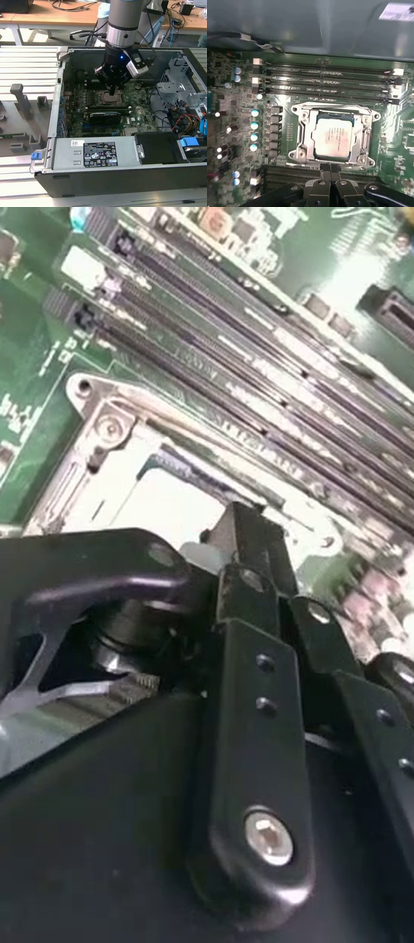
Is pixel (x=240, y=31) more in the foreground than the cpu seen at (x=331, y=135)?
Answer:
Yes.
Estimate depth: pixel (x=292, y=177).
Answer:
20.9 cm.
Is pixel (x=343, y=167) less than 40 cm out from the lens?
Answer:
Yes.
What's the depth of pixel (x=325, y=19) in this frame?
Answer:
10.1 cm.
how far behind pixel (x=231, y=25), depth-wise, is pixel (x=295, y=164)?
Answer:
7.7 cm.
